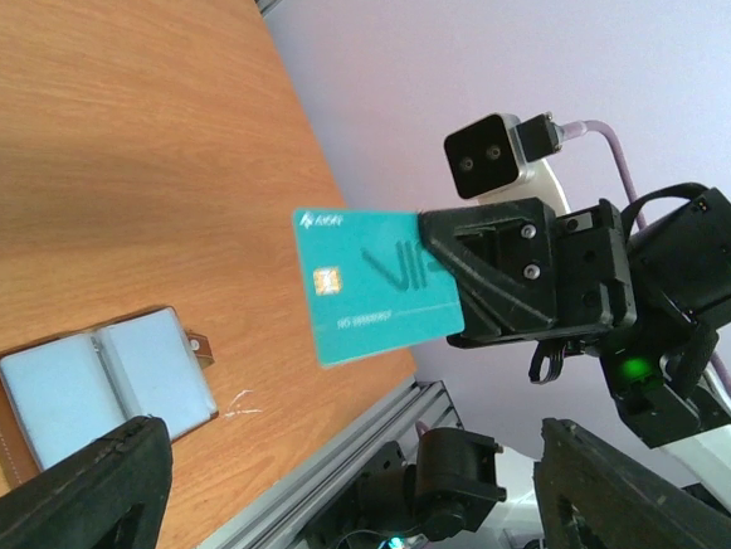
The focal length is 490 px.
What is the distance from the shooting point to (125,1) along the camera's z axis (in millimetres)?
540

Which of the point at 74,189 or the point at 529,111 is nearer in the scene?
the point at 74,189

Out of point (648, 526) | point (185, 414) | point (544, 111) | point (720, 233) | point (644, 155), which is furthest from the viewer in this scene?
point (544, 111)

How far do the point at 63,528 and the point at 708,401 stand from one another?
371 mm

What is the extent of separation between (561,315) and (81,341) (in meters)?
0.310

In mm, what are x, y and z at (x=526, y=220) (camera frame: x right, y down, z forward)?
(77, -26, 239)

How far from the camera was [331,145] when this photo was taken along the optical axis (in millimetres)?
838

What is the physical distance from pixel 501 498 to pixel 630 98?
0.524 meters

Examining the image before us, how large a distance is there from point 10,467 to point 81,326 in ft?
0.338

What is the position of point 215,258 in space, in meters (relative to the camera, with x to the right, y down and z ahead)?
(-0.152, -0.016, 0.493)

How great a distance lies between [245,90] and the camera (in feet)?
2.227

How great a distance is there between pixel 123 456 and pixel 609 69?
2.426 ft

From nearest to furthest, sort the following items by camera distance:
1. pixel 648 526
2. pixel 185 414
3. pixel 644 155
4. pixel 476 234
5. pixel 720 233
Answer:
pixel 648 526 → pixel 476 234 → pixel 720 233 → pixel 185 414 → pixel 644 155

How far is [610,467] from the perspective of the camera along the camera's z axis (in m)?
0.073

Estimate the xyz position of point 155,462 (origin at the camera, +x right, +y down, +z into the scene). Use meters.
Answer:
(-0.037, 0.034, 0.086)

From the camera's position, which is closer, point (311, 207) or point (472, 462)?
point (472, 462)

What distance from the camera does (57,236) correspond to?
14.24 inches

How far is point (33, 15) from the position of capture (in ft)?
1.397

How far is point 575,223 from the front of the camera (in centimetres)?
24.9

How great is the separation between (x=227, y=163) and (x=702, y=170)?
0.583 meters

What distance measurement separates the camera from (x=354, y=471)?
0.538m

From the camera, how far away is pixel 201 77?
0.602 meters
